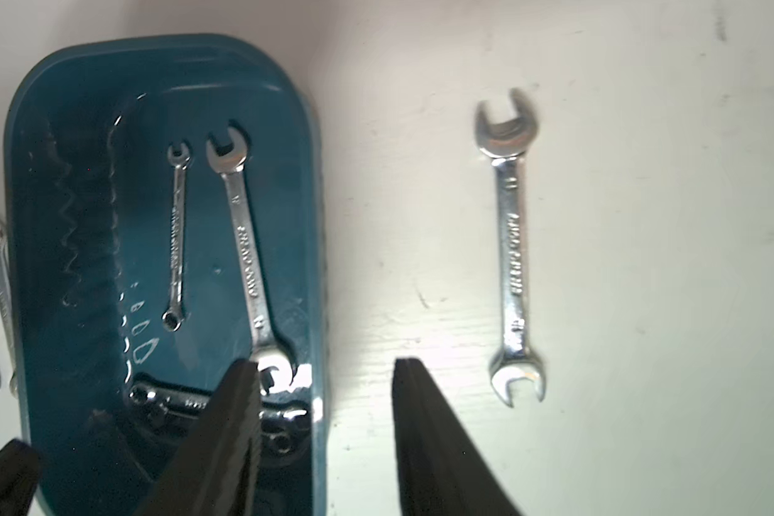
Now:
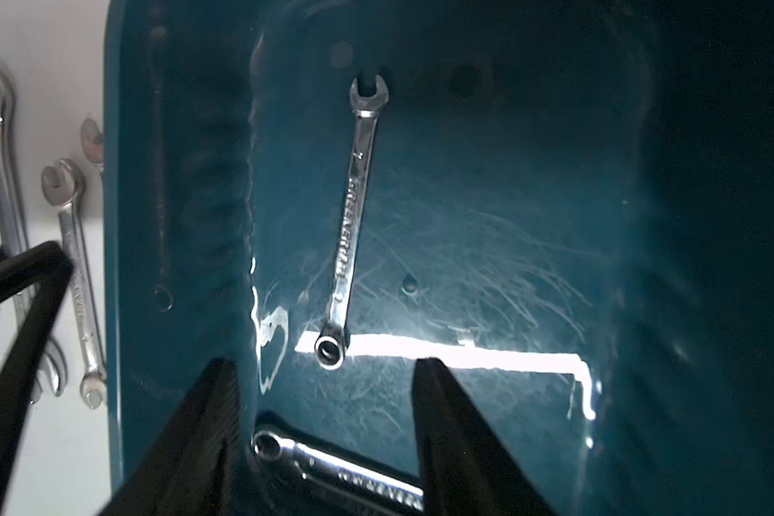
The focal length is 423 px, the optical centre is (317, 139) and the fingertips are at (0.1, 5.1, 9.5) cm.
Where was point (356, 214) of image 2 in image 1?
[180, 227]
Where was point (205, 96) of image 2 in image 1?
[78, 168]
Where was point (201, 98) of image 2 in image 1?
[69, 168]
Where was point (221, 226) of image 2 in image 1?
[96, 247]
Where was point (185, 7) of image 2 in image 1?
[50, 120]
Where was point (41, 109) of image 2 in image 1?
out of view
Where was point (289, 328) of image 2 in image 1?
[149, 311]
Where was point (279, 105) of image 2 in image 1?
[129, 165]
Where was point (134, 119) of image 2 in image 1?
[24, 195]
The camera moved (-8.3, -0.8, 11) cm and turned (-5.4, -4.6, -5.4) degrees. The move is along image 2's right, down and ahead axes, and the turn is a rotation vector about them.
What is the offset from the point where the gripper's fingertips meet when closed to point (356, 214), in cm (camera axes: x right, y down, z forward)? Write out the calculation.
Same point in image 1: (180, 227)
Lens distortion: small
Corrected for the turn = (180, 227) rotated by (5.4, 4.6, 5.4) degrees = (213, 173)
Shift in x = 213 - 356 = -143 px
Pixels from centre = 213 - 317 = -104 px
Depth = (focal length × move right - pixels from centre × move ahead) / shift = (423 × (-8.3) - (-104) × 11) / (-143) = (-3510.9 - (-1144)) / (-143) = -2366.9 / (-143) = 16.6 cm
Right of the camera = (x - centre x) × depth / focal length = (356 - 317) × 16.6 / 423 = 1.5 cm
Down from the camera = (y - centre y) × depth / focal length = (214 - 139) × 16.6 / 423 = 2.9 cm
From the fingertips = (right, down, depth) - fingertips = (1.5, 2.9, 16.6) - (0.1, 5.1, 9.5) = (1.4, -2.2, 7.1) cm
Would closing now pinch that exact spot? no
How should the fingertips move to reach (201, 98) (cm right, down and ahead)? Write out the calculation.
Same point in image 1: (69, 168)
Lens distortion: small
Corrected for the turn = (69, 168) rotated by (5.4, 4.6, 5.4) degrees = (113, 107)
Shift in x = 113 - 201 = -88 px
Pixels from centre = 113 - 317 = -204 px
Depth = (focal length × move right - pixels from centre × move ahead) / shift = (423 × (-8.3) - (-204) × 11) / (-88) = (-3510.9 - (-2244)) / (-88) = -1266.9 / (-88) = 14.4 cm
Right of the camera = (x - centre x) × depth / focal length = (201 - 317) × 14.4 / 423 = -3.9 cm
Down from the camera = (y - centre y) × depth / focal length = (98 - 139) × 14.4 / 423 = -1.4 cm
From the fingertips = (right, down, depth) - fingertips = (-3.9, -1.4, 14.4) - (0.1, 5.1, 9.5) = (-4.0, -6.5, 4.9) cm
Would closing now pinch that exact spot? no
